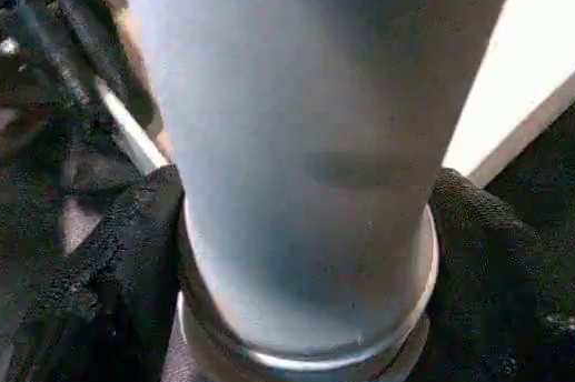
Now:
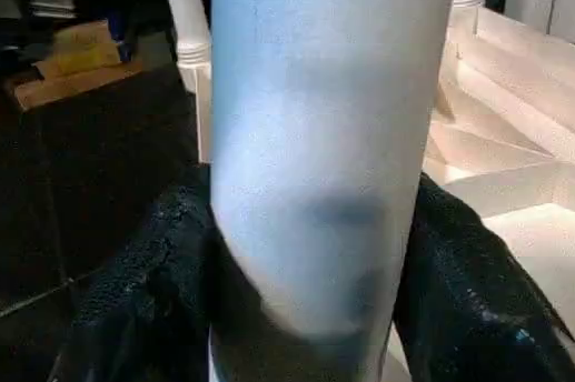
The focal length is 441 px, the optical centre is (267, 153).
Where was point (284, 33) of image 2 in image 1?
moved
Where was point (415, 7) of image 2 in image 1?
moved
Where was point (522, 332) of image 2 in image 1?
on the gripper
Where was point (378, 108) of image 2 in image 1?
moved
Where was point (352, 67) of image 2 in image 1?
moved
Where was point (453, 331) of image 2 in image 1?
on the gripper
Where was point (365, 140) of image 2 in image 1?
moved
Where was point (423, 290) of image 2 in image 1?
on the gripper
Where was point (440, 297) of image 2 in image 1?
on the gripper
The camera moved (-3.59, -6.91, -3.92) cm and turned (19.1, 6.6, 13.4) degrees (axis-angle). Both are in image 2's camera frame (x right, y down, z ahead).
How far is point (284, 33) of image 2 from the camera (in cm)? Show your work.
Match in image 1: it moved, so can't triangulate
Depth ≈ 6.3 cm
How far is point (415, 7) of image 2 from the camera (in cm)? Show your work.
Match in image 1: it moved, so can't triangulate
Depth ≈ 6.3 cm
